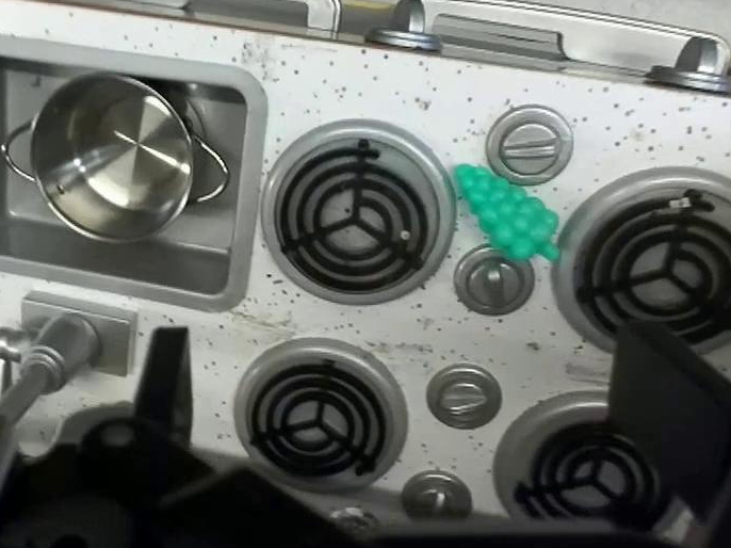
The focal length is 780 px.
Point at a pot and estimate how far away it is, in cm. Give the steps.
Position in the image: (114, 157)
Edges: (53, 94), (170, 222)
Size in pixels = sqrt((170 - 53)^2 + (222 - 94)^2) = 173 px
Actual size ≈ 12.8 cm
Depth = focal length * actual size / size in pixels = 780 * 12.8 / 173 = 57.7 cm
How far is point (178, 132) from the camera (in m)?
0.57
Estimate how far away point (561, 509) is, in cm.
59.6
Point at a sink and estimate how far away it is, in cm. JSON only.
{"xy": [99, 263], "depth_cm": 61.7}
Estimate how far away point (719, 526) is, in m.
0.09
